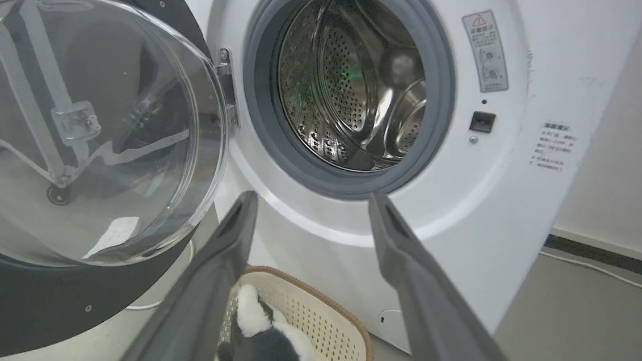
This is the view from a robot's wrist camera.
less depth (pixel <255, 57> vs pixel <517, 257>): pixel <517, 257>
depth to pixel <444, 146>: 35.7 centimeters
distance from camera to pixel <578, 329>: 61.0 centimeters
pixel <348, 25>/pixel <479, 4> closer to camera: pixel <479, 4>
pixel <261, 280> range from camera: 55.5 centimeters
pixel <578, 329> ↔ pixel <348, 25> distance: 84.0 centimeters
